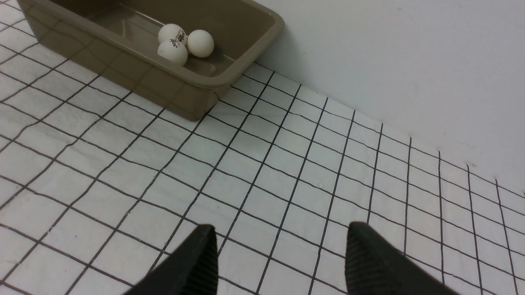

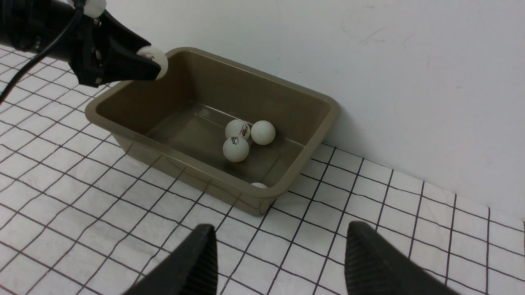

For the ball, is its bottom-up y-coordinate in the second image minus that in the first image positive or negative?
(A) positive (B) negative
B
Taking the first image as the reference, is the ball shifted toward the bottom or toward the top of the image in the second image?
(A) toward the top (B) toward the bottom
B
